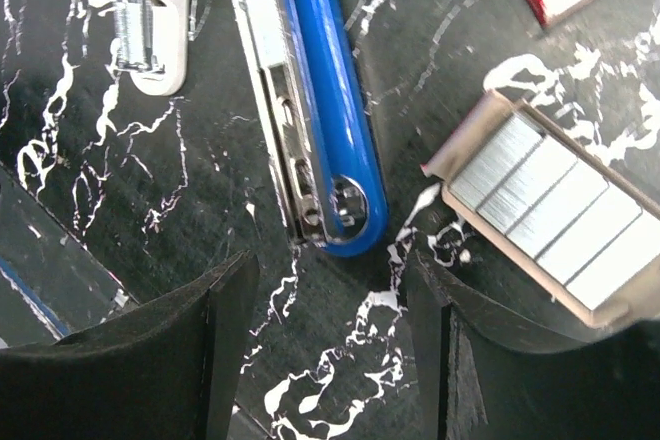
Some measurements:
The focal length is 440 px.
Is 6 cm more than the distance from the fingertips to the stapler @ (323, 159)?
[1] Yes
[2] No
[1]
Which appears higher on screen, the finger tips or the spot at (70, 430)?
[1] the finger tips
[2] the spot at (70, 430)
[1]
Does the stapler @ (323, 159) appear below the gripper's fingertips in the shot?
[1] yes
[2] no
[2]
